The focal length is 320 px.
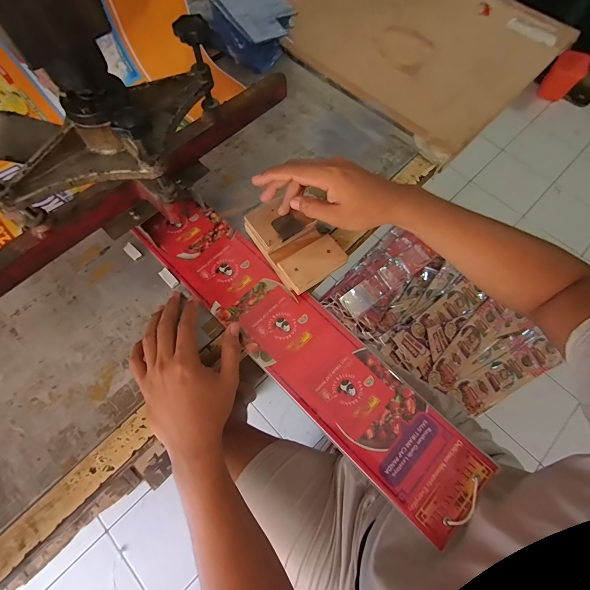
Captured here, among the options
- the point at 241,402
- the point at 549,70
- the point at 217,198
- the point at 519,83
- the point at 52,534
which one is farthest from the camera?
the point at 549,70

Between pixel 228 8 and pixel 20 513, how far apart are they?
727 mm

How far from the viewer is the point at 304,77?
0.574 meters

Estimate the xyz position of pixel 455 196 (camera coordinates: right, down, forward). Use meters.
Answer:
(0.858, -0.524, 1.722)

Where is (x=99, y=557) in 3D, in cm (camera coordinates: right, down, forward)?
(-63.9, 85.7, 105.3)

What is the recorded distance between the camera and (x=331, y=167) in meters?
0.347

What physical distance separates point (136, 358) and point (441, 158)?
526 mm

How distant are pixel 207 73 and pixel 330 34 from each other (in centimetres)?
39.5

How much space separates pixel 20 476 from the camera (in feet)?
1.101

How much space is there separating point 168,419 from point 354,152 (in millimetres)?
459

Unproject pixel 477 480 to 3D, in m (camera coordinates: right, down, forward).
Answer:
(0.194, 0.196, 0.341)

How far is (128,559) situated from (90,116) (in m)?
1.323

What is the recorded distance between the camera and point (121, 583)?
3.390 ft

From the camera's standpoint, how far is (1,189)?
296 millimetres

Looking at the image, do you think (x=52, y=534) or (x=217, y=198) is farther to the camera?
(x=217, y=198)

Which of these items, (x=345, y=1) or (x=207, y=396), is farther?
(x=345, y=1)

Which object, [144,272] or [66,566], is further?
[66,566]

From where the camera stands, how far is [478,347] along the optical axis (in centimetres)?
122.5

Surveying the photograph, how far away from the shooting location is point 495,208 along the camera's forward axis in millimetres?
1655

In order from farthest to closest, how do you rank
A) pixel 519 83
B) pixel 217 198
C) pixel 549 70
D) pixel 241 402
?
pixel 549 70 → pixel 241 402 → pixel 519 83 → pixel 217 198

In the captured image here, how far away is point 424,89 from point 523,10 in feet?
1.190

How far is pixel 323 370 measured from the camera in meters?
0.382

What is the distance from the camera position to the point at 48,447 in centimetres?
34.7
